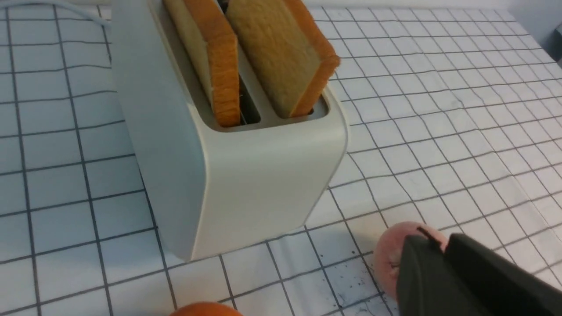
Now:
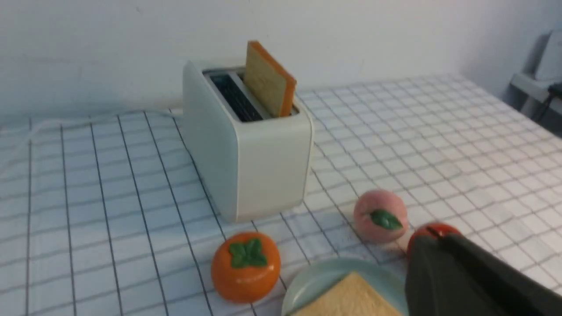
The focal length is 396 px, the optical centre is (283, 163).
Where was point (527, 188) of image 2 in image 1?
out of view
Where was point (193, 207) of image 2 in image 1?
[120, 210]
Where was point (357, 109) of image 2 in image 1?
[382, 50]
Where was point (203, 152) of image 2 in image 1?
[143, 125]
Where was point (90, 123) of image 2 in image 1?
out of view
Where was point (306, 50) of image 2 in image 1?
out of view
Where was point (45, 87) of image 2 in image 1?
out of view
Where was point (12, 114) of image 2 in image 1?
out of view
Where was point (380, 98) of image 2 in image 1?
[412, 36]
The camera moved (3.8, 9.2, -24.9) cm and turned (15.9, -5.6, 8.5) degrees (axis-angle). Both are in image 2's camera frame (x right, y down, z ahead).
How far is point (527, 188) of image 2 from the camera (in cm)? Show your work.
In image 1: out of view, so can't triangulate
Depth by eye ≈ 74.6 cm
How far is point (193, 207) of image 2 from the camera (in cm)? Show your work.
In image 1: (120, 210)
Lens distortion: small
Corrected for the turn = (120, 210) rotated by (-15.9, 5.6, -8.5) degrees = (170, 347)
Disparity in y = 347 - 207 = 140 px
Pixels from centre = 347 - 163 = 184 px
Depth = (focal length * move down - pixels from centre * move ahead) / disparity = (396 * 9.2 - 184 * (-24.9)) / 140 = (3643.2 - (-4581.6)) / 140 = 8224.8 / 140 = 58.7 cm
